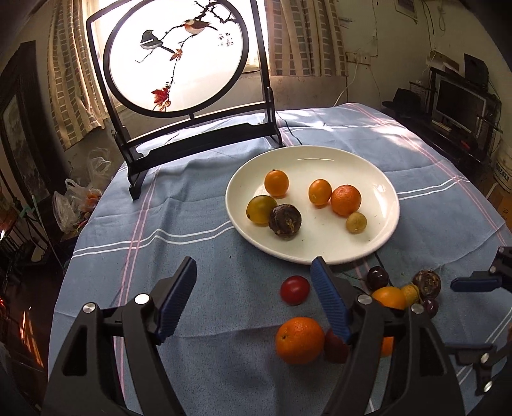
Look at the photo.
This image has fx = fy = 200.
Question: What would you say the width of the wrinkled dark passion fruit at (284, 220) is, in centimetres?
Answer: 4.1 cm

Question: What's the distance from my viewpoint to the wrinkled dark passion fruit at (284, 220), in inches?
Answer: 9.0 in

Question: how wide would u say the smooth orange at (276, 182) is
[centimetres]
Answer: 3.7 cm

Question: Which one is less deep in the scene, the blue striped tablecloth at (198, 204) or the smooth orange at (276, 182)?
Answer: the smooth orange

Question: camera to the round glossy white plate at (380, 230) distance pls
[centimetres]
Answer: 21.4 cm

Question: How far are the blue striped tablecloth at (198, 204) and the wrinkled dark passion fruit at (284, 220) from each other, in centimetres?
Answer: 16.7 cm

